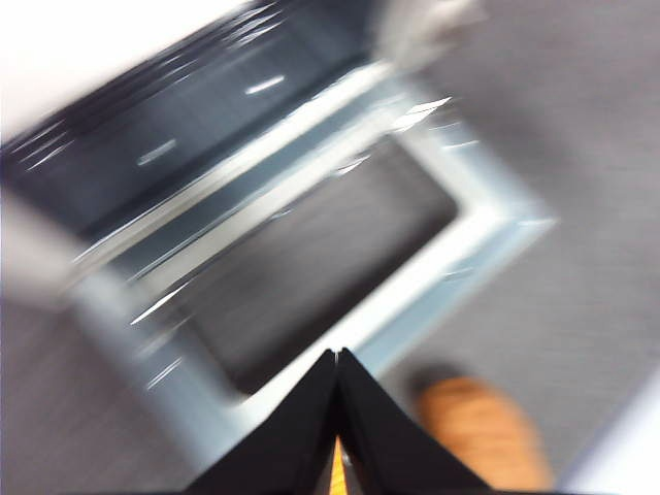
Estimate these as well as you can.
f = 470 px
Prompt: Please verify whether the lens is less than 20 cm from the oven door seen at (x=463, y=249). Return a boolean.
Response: False

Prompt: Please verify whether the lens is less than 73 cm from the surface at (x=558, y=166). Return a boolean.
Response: True

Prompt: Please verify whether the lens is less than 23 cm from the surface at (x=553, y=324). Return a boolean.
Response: False

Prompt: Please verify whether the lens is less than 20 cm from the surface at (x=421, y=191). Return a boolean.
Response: False

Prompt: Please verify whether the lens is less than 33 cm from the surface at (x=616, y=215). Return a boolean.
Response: False

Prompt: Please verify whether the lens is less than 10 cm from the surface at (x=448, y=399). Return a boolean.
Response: False

